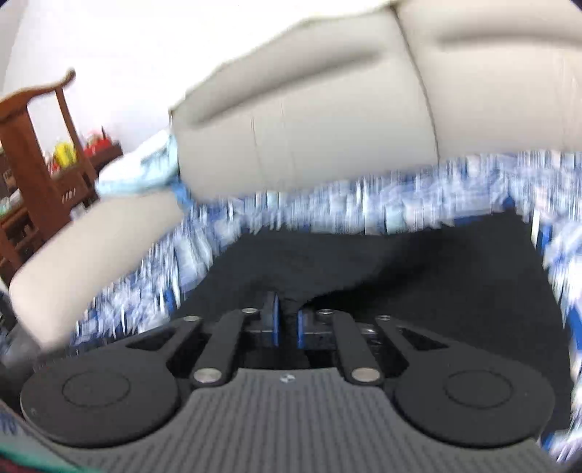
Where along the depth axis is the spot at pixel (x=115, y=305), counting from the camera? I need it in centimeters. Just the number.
41.9

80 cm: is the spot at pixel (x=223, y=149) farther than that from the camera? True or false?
false

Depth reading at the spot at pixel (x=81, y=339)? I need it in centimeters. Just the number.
36.4

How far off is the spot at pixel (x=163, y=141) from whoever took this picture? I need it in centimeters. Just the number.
86.8

